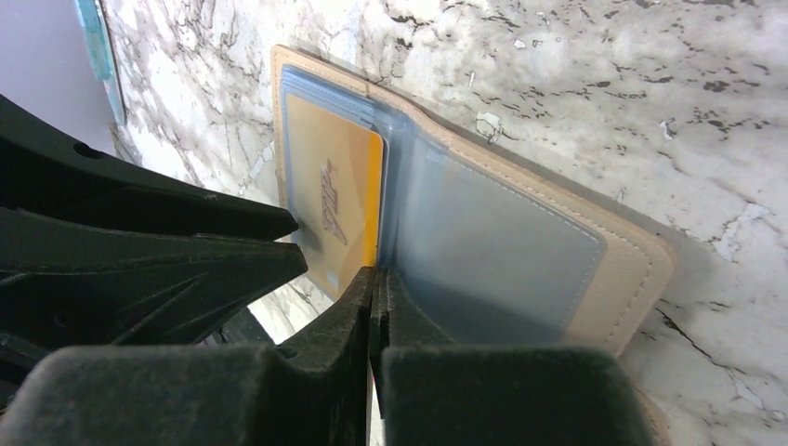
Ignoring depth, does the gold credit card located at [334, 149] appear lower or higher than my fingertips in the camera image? Higher.
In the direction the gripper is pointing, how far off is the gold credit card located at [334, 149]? 4.3 cm.
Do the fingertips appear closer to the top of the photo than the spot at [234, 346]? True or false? True.
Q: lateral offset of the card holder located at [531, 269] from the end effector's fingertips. 4.3 cm to the right.
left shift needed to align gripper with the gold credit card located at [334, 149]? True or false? True.
